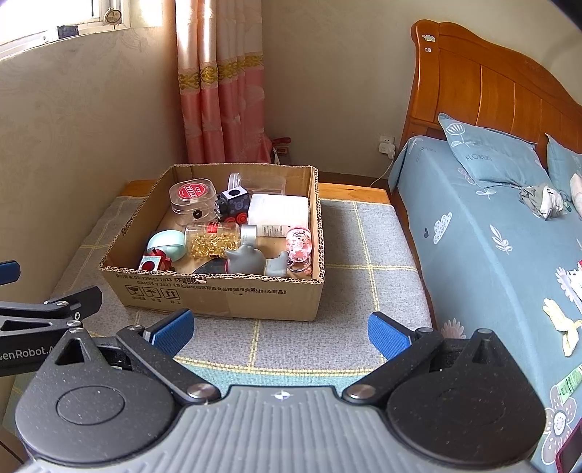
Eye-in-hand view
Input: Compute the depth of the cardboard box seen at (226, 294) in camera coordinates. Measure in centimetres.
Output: about 27.7 centimetres
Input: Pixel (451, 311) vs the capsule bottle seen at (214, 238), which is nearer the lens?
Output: the capsule bottle seen at (214, 238)
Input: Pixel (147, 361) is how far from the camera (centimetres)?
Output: about 6.6 centimetres
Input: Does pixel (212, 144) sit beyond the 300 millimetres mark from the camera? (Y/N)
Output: Y
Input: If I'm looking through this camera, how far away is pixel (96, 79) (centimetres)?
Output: about 34.9 centimetres
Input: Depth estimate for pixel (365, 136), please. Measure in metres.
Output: about 1.352 metres
